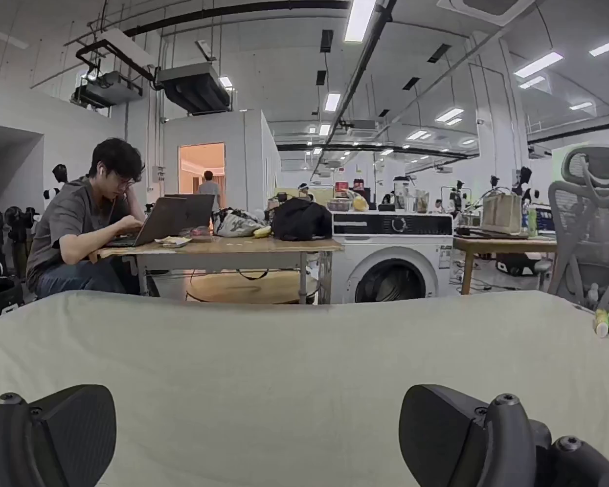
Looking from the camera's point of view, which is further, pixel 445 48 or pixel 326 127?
pixel 326 127

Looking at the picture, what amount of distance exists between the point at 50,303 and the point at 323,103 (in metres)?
7.601

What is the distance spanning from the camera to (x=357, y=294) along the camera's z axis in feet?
4.070

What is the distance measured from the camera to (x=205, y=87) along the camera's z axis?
4.480 m

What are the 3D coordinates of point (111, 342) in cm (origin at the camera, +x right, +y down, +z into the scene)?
(-42.4, 22.3, 49.3)

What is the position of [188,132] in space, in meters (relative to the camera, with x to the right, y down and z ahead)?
(-2.484, -2.507, 5.502)

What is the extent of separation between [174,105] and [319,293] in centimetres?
626.8

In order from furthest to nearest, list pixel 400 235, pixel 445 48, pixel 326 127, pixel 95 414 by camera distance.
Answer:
pixel 326 127
pixel 445 48
pixel 400 235
pixel 95 414

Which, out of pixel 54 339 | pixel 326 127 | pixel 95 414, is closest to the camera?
pixel 95 414

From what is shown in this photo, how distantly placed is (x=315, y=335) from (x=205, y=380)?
11.35 inches

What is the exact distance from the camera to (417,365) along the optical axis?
48.7 centimetres

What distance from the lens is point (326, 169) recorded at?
7439 mm

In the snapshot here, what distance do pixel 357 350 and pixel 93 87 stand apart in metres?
5.956

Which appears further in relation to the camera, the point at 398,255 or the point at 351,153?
the point at 351,153

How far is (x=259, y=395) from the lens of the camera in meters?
0.390

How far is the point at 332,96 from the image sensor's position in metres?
6.091

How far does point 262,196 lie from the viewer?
587.8cm

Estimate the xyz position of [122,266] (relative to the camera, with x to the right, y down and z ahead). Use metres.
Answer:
(-0.828, 0.103, 1.083)

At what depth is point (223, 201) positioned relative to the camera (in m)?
5.779

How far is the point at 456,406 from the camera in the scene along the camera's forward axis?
68mm

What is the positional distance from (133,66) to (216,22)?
2117 mm

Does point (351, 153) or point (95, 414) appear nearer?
point (95, 414)

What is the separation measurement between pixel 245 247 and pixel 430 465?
94.6 centimetres
